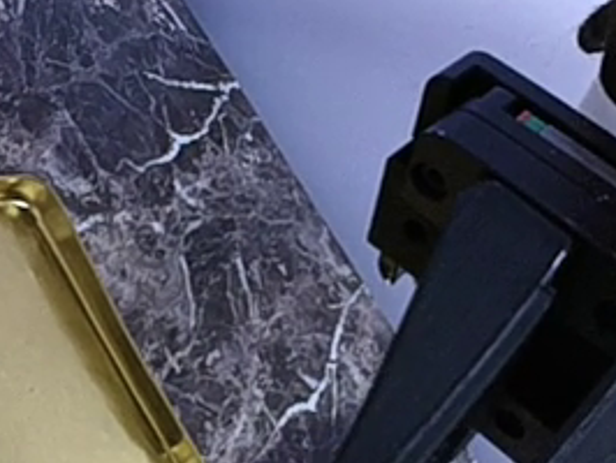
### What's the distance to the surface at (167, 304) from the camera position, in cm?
38.2 cm

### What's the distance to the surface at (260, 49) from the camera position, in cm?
64.3 cm

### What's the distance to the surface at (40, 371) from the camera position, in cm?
28.8 cm

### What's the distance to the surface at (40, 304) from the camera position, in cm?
30.6 cm

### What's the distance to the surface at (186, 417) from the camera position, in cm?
35.1 cm

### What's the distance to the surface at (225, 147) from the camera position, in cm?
51.1 cm

